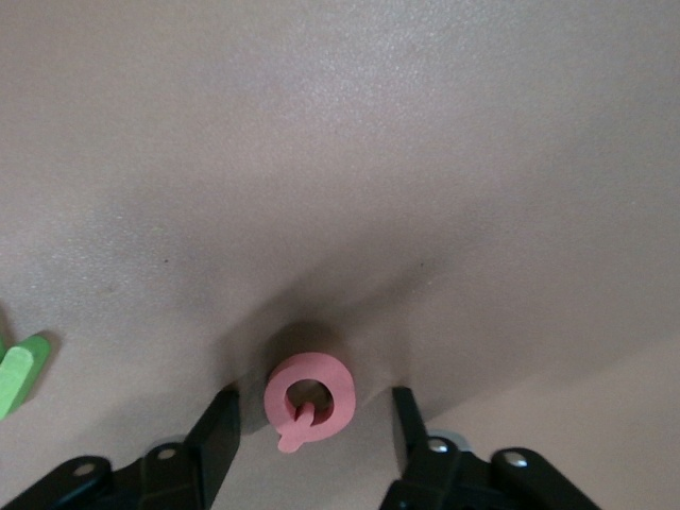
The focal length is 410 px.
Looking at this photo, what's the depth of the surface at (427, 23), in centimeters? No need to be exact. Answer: 12 centimeters
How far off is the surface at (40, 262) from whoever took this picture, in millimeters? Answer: 137 millimeters
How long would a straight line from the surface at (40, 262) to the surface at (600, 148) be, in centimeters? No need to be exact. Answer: 19 centimeters
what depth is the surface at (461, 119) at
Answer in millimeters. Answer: 131 millimeters
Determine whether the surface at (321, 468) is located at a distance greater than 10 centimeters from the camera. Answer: Yes
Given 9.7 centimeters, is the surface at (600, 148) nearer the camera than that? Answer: No
